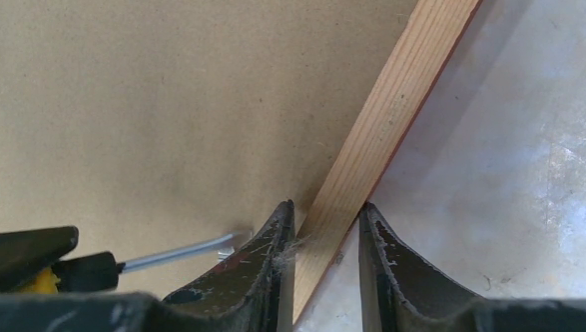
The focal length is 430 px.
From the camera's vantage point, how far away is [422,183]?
14.1cm

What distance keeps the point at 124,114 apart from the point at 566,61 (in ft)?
0.518

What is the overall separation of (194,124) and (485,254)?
0.113m

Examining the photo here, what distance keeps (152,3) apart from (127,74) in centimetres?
3.0

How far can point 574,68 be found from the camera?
0.371ft

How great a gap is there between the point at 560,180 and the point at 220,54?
118mm

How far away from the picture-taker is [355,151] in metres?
0.135

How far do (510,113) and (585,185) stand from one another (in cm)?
3.1

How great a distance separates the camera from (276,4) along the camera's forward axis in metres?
0.138

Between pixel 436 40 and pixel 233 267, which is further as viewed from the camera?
pixel 436 40

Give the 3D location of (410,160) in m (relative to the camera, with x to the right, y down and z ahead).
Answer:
(0.039, -0.002, 0.141)

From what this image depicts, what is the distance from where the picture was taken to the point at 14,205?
0.738 feet

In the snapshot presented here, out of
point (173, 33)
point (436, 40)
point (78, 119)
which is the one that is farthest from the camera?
point (78, 119)

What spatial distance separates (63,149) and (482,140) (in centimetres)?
17.3

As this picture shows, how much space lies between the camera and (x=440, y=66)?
0.388 ft

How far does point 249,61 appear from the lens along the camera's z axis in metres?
0.148

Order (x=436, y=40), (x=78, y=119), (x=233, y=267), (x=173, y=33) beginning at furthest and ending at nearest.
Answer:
(x=78, y=119)
(x=173, y=33)
(x=436, y=40)
(x=233, y=267)

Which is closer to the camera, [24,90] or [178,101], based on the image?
[178,101]

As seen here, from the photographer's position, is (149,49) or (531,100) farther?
(149,49)

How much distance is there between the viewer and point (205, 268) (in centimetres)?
18.5

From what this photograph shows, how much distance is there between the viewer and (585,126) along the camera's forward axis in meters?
0.116

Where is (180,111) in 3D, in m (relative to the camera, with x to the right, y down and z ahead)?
(-0.041, -0.020, 0.166)

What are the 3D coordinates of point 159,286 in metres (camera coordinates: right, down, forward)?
(-0.058, 0.052, 0.198)
